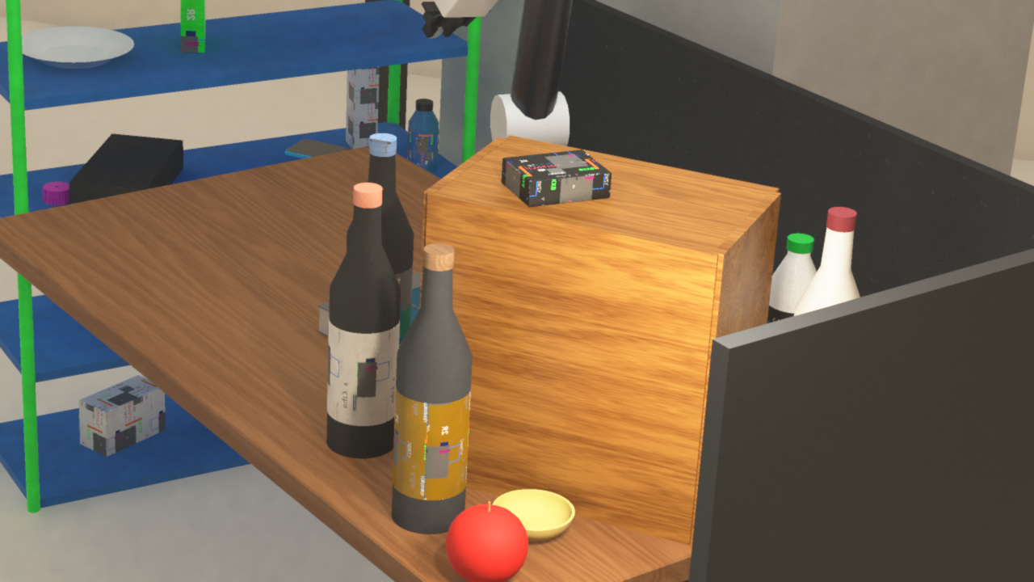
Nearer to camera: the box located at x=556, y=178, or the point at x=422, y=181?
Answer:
The box located at x=556, y=178
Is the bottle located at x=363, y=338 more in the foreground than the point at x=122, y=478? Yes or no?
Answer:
Yes
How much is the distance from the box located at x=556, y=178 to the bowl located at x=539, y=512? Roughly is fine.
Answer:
~0.4 metres
